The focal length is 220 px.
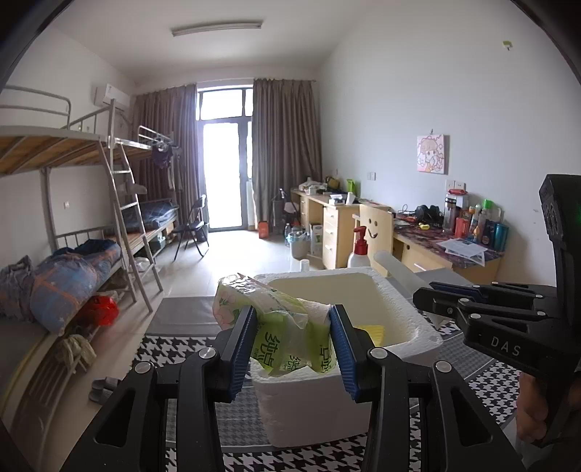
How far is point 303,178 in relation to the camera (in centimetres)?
375.5

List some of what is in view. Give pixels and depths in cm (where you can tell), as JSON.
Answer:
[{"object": "white foam strip", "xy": [396, 269], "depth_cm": 20.8}, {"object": "white foam box", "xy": [418, 327], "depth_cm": 18.5}, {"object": "green-and-white tissue pack", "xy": [276, 320], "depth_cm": 11.1}, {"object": "yellow ridged sponge", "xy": [374, 332]}]

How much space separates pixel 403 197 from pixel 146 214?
3.244 meters

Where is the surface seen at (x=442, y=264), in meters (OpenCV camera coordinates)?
(0.628, 0.047, 0.785)

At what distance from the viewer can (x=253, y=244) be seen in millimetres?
3198

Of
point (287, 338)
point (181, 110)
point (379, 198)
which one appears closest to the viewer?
point (287, 338)

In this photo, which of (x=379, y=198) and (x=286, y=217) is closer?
(x=379, y=198)

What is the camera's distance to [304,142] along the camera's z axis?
353.6 centimetres

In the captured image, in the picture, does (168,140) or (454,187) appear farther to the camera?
(168,140)

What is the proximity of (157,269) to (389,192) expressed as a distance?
2.736 m

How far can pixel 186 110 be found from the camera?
2881 millimetres

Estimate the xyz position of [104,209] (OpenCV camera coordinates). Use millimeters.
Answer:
(-2689, -626, 2317)

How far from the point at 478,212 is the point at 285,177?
3.142 m

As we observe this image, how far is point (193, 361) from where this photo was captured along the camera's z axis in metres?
0.068

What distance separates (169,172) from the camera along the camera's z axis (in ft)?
9.329

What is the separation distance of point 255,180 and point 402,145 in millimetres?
2507

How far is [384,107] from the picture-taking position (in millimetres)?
1727

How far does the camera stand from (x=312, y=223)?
278.8 centimetres
